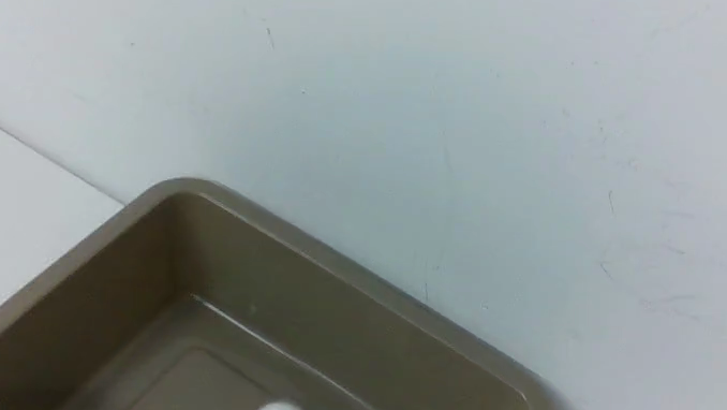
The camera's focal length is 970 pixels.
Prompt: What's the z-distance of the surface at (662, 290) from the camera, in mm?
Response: Approximately 518 millimetres.

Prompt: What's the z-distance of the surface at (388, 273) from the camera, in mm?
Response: Approximately 651 millimetres.

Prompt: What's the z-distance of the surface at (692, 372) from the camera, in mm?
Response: Approximately 544 millimetres.

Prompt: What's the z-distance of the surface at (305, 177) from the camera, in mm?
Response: Approximately 634 millimetres.

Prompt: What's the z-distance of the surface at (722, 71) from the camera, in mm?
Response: Approximately 414 millimetres.

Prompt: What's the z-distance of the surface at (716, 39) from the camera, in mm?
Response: Approximately 405 millimetres.

